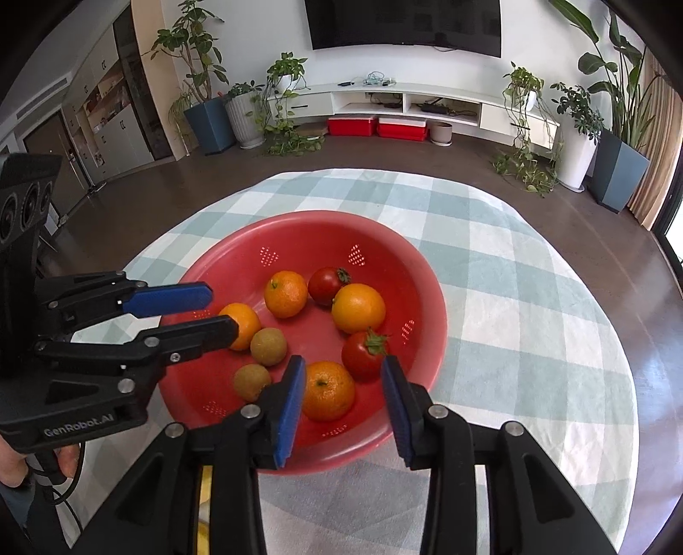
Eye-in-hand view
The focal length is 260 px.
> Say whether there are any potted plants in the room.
Yes, there are several potted plants in the room.
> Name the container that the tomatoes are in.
A red colander
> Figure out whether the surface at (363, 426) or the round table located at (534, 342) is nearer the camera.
the surface at (363, 426)
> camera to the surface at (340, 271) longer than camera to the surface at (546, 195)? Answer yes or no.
no
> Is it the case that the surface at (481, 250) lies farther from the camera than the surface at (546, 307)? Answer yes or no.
yes
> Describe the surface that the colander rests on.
A table with a checked cloth
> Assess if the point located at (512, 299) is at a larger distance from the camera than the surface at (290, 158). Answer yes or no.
no
